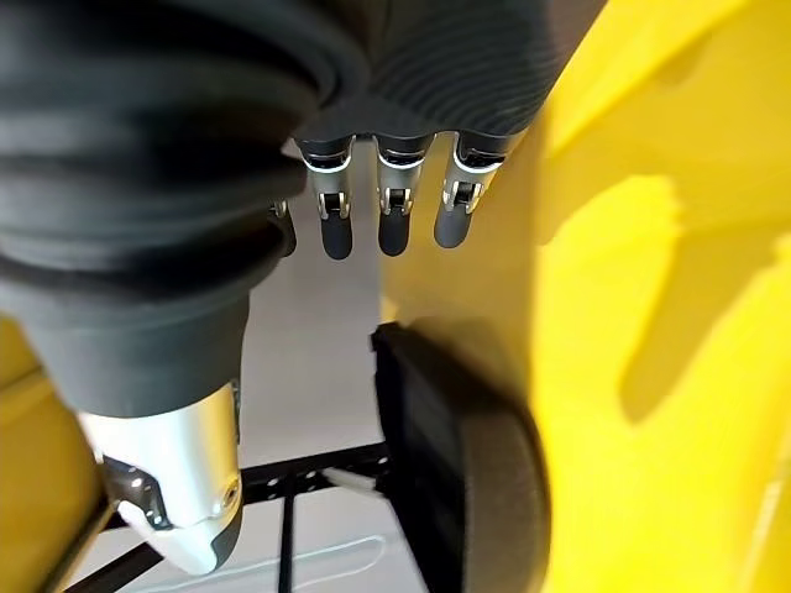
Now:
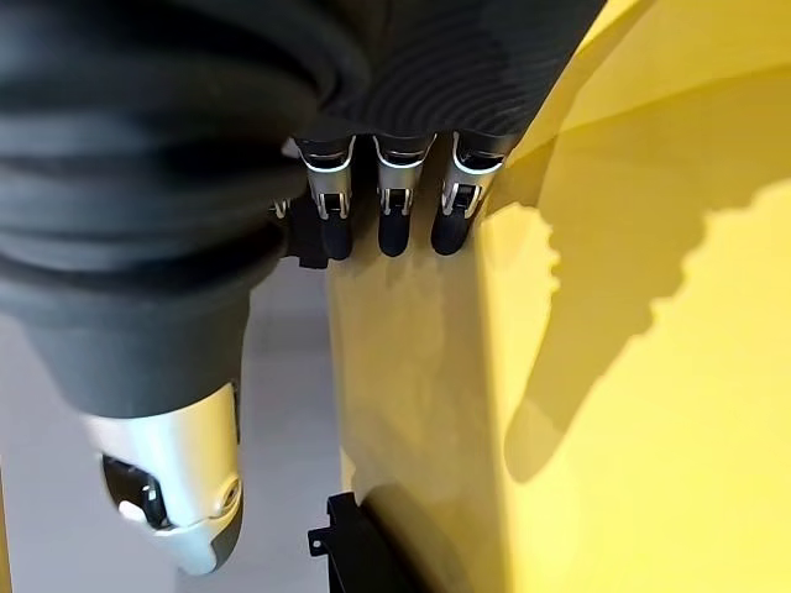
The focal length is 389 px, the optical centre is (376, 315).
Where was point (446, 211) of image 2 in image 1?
on the gripper
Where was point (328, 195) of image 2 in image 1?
on the gripper
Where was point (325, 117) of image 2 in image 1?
on the gripper
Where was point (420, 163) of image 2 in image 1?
on the gripper
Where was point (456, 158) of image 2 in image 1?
on the gripper
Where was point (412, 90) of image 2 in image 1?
on the gripper
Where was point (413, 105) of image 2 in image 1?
on the gripper
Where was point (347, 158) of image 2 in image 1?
on the gripper
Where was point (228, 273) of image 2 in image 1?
on the gripper
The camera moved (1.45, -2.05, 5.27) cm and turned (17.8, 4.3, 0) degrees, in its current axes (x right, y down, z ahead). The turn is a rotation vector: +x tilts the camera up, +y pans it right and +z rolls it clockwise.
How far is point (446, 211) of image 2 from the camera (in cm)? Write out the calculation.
In image 1: it moves with the camera, so can't triangulate
Depth ~ 12.7 cm
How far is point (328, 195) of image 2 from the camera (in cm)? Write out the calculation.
In image 1: it moves with the camera, so can't triangulate
Depth ~ 14.4 cm
